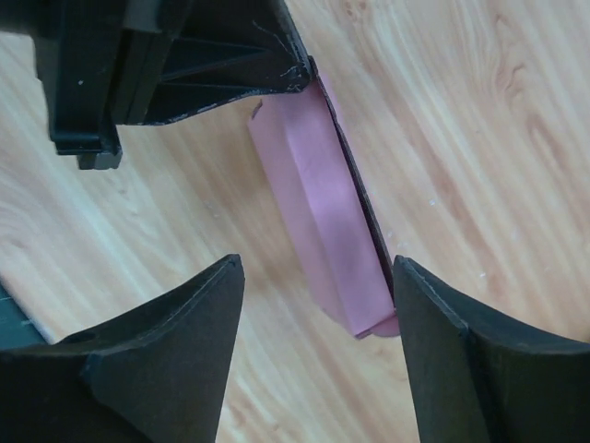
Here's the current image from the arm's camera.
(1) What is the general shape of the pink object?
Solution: Long and narrow, with angular edges
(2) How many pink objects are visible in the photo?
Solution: There is one pink object visible.
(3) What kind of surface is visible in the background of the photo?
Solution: A light wood-grain surface
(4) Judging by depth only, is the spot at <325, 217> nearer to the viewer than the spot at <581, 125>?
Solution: Yes
